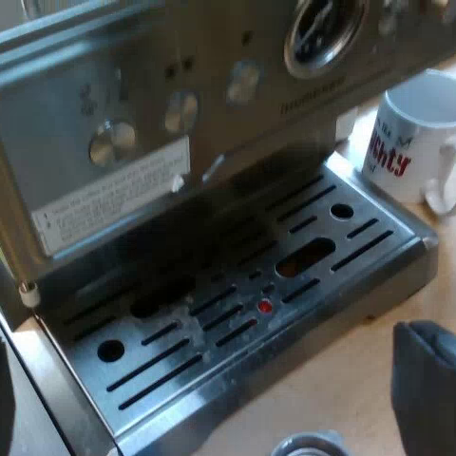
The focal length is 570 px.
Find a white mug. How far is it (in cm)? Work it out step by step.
Position in the image: (419, 133)
Edge pixels: (412, 202), (448, 73)
Span in pixels = sqrt((448 - 412)^2 + (202 - 73)^2) = 134 px
Real span ≈ 12.1 cm
Distance from the camera = focal length * real span / span in pixels = 570 * 12.1 / 134 = 51.5 cm
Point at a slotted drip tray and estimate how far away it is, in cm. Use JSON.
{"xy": [352, 237], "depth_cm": 46.2}
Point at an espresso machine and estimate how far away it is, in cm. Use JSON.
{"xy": [162, 124], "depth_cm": 21.5}
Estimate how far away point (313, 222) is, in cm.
47.3
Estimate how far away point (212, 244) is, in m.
0.46
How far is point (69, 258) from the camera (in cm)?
23.3
